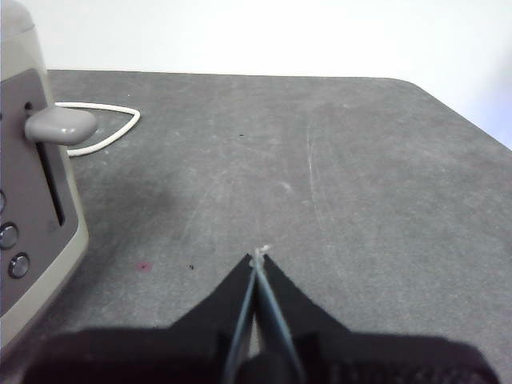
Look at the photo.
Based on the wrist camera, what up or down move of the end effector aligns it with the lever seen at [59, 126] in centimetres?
In the gripper frame, the vertical correction needed to align with the lever seen at [59, 126] is 3.6 centimeters up.
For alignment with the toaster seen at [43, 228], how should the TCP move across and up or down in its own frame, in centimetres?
The in-plane displacement from the gripper axis to the toaster seen at [43, 228] amounts to 12.6 centimeters left and 2.4 centimeters down.
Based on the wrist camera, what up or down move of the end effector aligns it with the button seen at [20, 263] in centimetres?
In the gripper frame, the vertical correction needed to align with the button seen at [20, 263] is 3.4 centimeters down.
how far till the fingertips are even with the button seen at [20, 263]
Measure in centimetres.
The remaining forward travel before the fingers are even with the button seen at [20, 263] is 5.1 centimeters.
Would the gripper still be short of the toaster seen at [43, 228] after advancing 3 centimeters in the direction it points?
Yes
